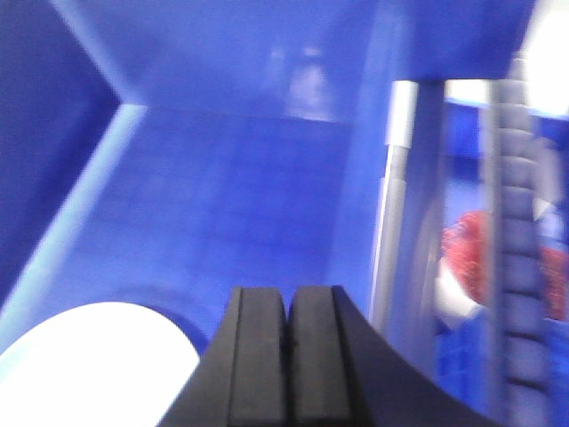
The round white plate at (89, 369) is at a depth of 13.9 in.
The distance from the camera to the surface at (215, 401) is 2.9 in.
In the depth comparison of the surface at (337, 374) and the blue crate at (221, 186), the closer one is the surface at (337, 374).
